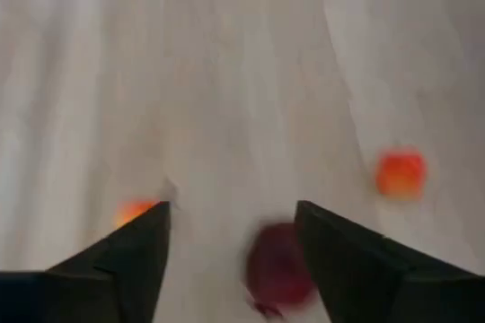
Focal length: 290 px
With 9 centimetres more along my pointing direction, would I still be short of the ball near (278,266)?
Nope.
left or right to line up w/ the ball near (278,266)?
Right, that's it.
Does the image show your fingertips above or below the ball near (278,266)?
The fingertips appear above the ball near (278,266) in the image.
